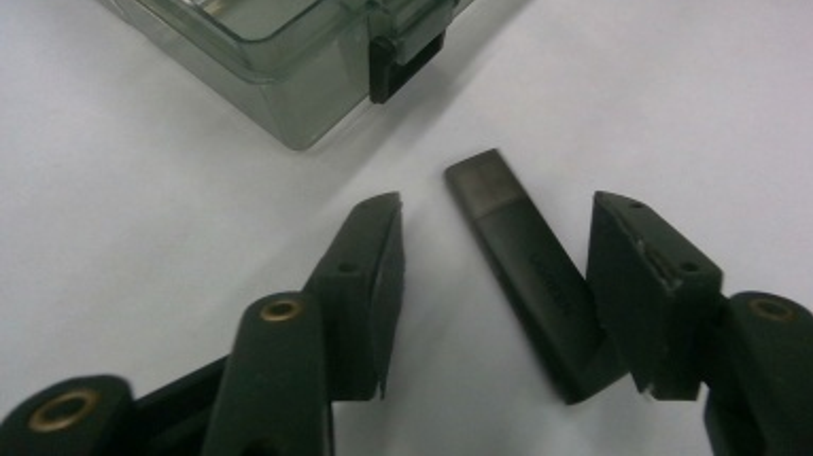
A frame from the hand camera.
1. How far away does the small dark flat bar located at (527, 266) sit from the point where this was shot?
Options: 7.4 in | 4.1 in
4.1 in
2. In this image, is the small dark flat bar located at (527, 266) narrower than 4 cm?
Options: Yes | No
Yes
